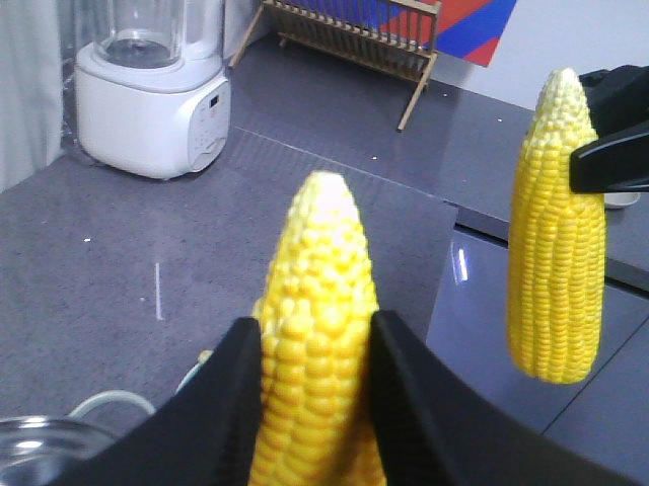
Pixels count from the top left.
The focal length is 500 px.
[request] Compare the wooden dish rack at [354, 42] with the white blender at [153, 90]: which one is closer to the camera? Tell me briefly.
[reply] the white blender
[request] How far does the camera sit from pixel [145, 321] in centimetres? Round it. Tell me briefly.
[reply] Somewhere near 56 cm.
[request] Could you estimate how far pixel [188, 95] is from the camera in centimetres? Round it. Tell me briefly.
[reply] 65 cm, roughly.
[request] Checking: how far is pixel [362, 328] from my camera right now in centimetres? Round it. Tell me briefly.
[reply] About 11 cm.
